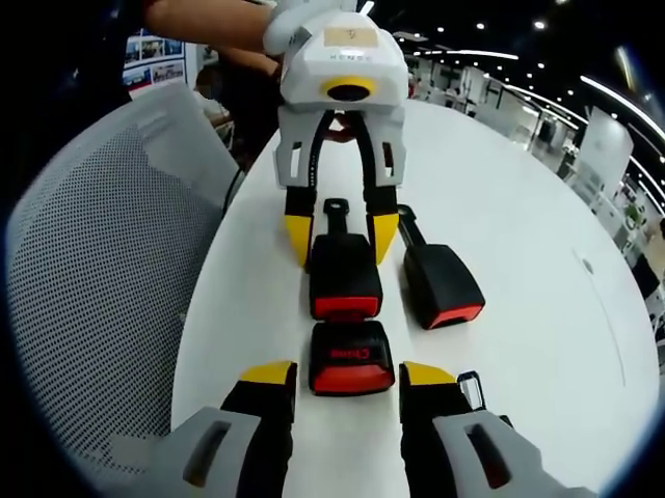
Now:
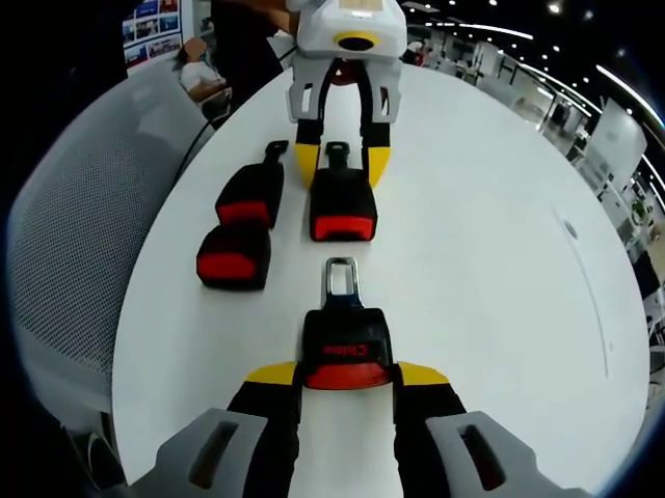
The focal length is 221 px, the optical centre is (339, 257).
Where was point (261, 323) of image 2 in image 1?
[383, 413]
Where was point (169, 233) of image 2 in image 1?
[224, 309]
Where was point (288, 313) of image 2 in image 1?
hidden
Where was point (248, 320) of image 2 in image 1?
[368, 413]
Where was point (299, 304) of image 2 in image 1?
hidden
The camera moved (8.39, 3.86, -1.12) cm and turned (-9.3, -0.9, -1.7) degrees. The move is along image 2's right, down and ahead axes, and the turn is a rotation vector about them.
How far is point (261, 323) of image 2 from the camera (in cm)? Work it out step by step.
In image 1: (383, 413)
Lens distortion: too large to triangulate
Depth ~ 14.5 cm
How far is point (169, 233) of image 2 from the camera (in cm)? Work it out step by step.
In image 1: (224, 309)
Lens distortion: too large to triangulate
Depth ~ 18.2 cm
